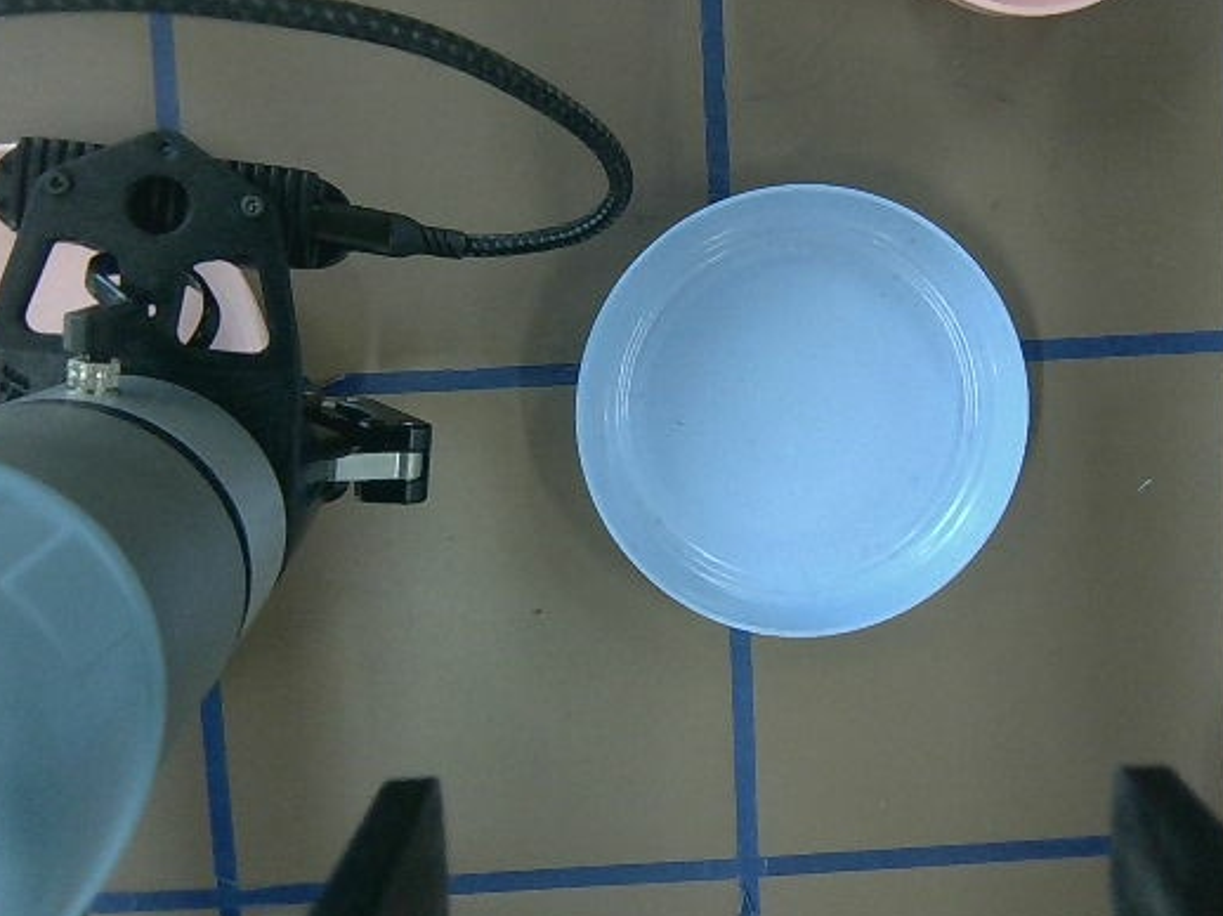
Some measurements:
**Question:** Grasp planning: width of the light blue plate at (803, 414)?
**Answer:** 19.9 cm

